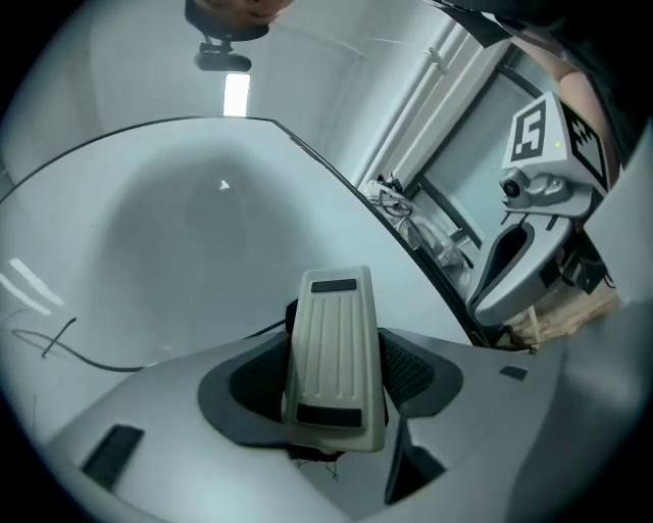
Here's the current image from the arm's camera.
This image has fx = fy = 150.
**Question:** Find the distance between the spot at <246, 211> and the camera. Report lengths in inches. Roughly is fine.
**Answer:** 6 inches, roughly.

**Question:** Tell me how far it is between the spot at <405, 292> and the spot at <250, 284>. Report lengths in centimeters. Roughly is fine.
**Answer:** Around 19 centimeters.

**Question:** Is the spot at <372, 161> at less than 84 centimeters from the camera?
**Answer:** No.

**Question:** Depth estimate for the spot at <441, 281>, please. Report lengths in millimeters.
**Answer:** It's roughly 226 millimeters from the lens.

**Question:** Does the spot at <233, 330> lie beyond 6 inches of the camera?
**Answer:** No.

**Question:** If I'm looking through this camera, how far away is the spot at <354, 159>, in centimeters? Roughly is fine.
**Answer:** The spot at <354, 159> sits about 175 centimeters away.

